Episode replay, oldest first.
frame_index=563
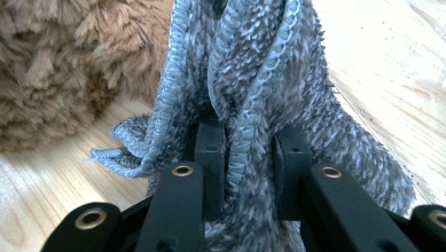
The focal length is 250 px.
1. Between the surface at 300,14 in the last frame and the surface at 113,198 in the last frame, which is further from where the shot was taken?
surface at 113,198 in the last frame
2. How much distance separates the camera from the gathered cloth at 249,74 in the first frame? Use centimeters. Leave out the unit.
8.2
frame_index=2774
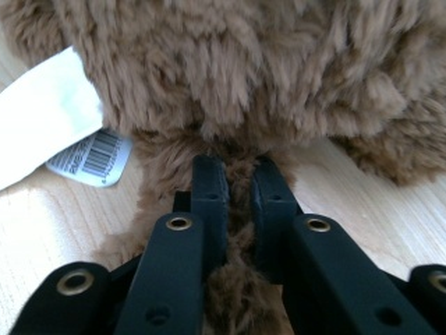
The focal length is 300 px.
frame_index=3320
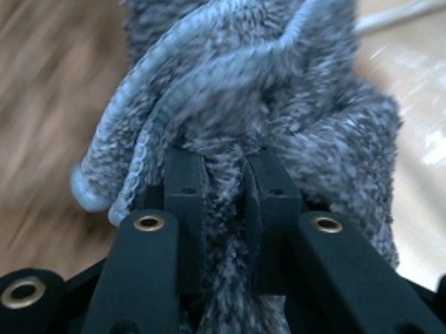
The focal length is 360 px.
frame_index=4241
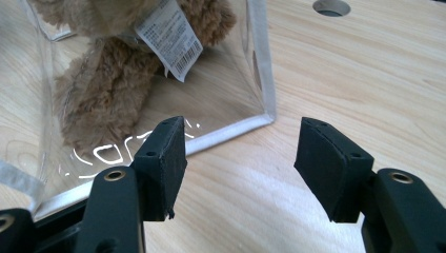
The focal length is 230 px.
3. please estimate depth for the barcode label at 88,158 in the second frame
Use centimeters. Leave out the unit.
13.4
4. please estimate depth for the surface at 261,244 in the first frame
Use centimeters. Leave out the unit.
7.8
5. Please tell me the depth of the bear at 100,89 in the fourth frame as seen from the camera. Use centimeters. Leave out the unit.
17.6
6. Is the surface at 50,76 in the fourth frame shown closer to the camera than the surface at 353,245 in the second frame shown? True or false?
False
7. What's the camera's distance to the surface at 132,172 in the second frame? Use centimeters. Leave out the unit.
12.4
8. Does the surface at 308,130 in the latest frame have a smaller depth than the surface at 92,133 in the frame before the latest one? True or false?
True
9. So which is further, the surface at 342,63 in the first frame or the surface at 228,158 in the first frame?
surface at 342,63 in the first frame
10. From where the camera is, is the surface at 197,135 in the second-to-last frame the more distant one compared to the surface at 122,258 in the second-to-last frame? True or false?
True
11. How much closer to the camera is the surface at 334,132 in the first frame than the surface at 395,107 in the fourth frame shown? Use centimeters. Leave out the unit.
11.1
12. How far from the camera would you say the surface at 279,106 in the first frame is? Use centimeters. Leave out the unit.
8.7
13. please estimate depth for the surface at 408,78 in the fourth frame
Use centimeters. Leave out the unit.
23.2
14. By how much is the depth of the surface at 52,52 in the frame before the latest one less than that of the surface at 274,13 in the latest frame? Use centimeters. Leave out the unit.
9.8
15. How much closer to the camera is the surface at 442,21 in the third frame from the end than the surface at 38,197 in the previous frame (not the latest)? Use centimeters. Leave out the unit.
9.8
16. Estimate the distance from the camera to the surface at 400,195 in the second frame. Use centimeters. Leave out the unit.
16.2
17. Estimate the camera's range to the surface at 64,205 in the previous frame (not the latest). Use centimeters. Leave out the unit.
17.5
